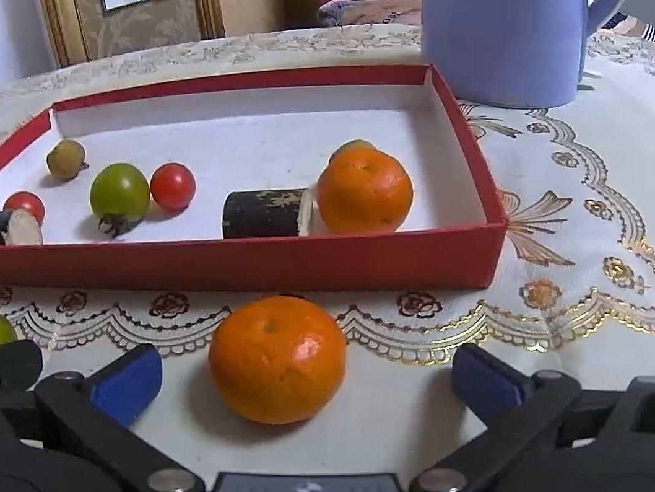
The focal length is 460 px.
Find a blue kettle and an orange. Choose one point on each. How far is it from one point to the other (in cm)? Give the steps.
Blue kettle: pixel (511, 18), depth ~ 30.2 cm
Orange: pixel (277, 353), depth ~ 13.4 cm
Offset in the image plane ~ 26.2 cm
Depth offset = 30.2 - 13.4 = 16.8 cm
Straight-line distance = sqrt(offset in the image plane**2 + depth offset**2) = sqrt(26.2**2 + 16.8**2) = 31.1 cm
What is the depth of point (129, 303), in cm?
19.7
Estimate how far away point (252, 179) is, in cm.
27.0
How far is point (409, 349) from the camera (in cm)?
16.6
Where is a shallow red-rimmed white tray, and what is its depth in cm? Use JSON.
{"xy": [270, 129], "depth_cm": 31.7}
